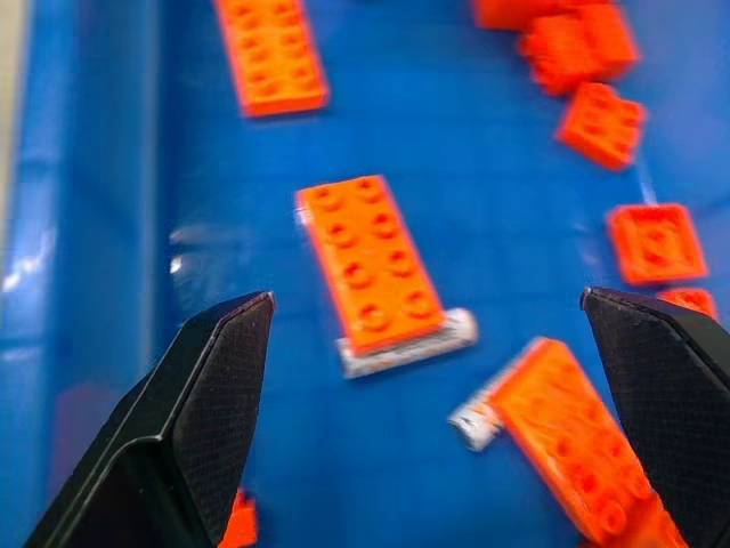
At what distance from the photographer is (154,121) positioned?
0.157 meters

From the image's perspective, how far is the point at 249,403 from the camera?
0.085 m

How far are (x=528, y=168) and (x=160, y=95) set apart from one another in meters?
0.155

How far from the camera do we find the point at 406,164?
186 mm

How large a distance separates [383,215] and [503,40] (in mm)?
126

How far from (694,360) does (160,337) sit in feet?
0.447

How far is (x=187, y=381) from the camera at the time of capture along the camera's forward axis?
0.064m

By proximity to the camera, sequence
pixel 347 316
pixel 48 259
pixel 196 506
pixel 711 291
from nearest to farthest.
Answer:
1. pixel 196 506
2. pixel 48 259
3. pixel 347 316
4. pixel 711 291

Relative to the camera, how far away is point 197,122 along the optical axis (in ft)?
0.559

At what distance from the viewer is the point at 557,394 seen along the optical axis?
152 millimetres

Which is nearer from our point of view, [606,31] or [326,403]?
[326,403]

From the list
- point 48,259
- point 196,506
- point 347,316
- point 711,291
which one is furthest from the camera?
point 711,291

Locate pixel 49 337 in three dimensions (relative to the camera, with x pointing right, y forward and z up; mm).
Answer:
(-61, 87, -13)

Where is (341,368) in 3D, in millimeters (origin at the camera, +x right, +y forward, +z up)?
(-7, 156, -33)

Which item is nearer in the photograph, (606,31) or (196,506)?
(196,506)

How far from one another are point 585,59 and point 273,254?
0.165 meters

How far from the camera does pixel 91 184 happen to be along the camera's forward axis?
0.109m

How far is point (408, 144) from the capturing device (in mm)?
190

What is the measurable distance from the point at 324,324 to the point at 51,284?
0.286 ft

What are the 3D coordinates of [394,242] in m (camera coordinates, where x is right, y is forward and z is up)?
(0.012, 0.158, 0.011)

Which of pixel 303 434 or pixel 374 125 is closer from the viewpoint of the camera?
pixel 303 434

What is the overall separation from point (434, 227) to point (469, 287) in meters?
0.027

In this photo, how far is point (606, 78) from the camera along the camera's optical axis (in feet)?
0.682
